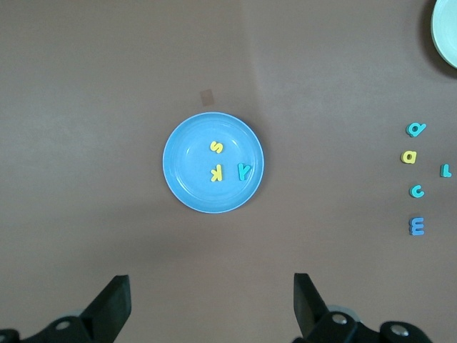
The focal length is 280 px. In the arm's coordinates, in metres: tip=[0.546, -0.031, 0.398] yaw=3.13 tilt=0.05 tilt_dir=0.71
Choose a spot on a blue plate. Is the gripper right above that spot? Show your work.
Blue plate: pixel (213, 153)
Spot straight below the gripper: (233, 180)
Offset right in the picture ≈ -0.041 m
Offset up in the picture ≈ 0.056 m
Picture right, in the arm's axes = (cos(yaw), sin(yaw)) = (cos(3.13), sin(3.13)) = (-1.000, 0.012)
Picture up, in the arm's axes = (-sin(yaw), cos(yaw)) = (-0.012, -1.000)
Move = offset right × picture right + offset up × picture up = -0.041 × (-1.000, 0.012) + 0.056 × (-0.012, -1.000) = (0.040, -0.056) m
Target = tip + move = (0.546, -0.031) + (0.040, -0.056) = (0.586, -0.087) m
Length of the move = √(0.040² + (-0.056)²) = 0.069 m
Lined up (within 0.02 m)? 0.069 ≥ 0.02, so no
